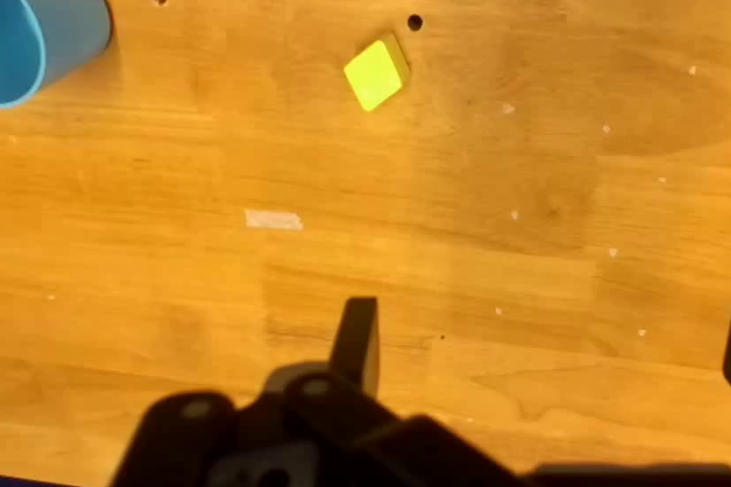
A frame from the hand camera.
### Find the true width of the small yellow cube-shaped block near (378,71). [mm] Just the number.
35

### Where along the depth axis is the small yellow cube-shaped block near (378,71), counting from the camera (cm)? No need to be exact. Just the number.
37

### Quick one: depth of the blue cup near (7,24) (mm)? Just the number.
384

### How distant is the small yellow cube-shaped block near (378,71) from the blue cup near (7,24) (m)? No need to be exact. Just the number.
0.22

